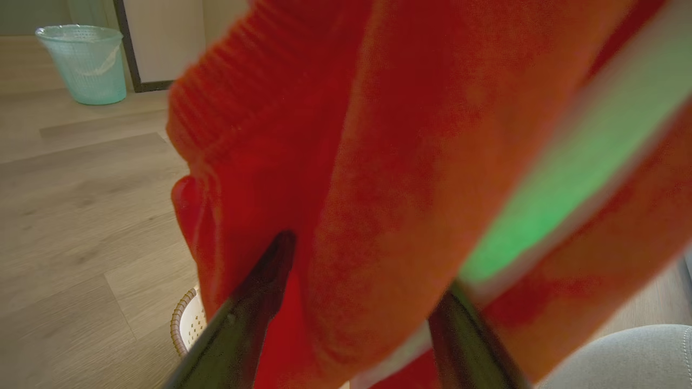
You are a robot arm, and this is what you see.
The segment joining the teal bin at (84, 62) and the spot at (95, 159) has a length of 34.2cm.
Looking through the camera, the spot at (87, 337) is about 43.9cm away.
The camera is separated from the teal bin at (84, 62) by 83.9cm.
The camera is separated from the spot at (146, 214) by 68.0cm.
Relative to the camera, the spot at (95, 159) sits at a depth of 79.6cm.
